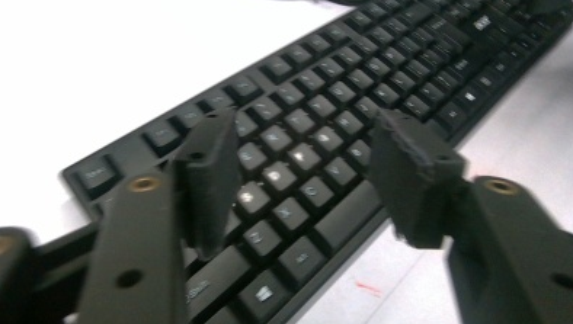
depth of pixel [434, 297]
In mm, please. 166
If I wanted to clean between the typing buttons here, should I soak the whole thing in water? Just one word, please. No
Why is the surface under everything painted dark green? It isn't green; it's white.
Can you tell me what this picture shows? A black computer keyboard lies diagonally on a white surface, with the dark jaws of a gripper reaching in over it.
